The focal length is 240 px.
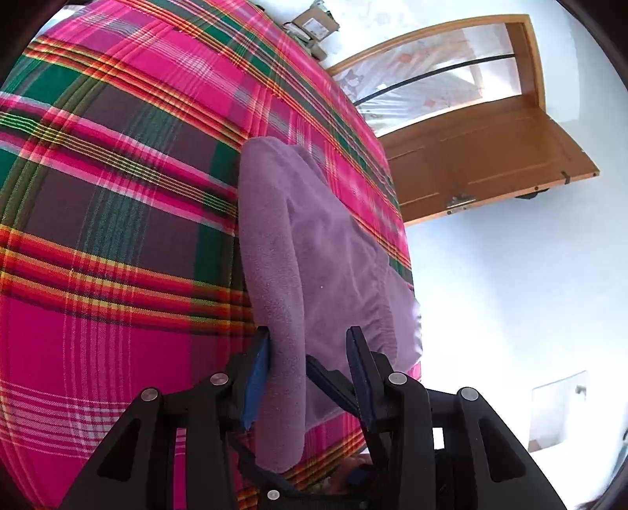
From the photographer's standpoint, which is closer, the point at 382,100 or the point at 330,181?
the point at 330,181

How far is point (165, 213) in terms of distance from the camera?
119 mm

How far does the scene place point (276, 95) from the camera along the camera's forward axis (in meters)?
0.241

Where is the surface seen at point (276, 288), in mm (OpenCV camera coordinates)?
(-18, 9, 121)

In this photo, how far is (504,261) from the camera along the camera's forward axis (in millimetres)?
1113

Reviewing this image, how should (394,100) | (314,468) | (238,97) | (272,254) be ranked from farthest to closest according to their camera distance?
(394,100)
(238,97)
(314,468)
(272,254)

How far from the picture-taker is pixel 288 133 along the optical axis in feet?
0.809

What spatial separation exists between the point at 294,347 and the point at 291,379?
1.6cm

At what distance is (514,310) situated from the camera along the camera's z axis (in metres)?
1.003

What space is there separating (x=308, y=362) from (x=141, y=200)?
0.450 ft

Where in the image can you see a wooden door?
(491, 157)

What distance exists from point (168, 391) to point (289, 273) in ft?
0.305

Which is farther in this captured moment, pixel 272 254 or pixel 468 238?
pixel 468 238

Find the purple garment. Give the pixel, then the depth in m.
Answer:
[314,251], 0.179 m

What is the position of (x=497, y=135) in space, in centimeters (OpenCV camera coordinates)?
(124.9, -91.0, 108.0)

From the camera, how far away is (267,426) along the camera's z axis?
0.098 metres

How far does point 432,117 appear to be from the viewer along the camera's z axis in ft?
5.073

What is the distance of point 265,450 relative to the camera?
93 millimetres

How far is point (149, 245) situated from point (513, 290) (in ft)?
5.127
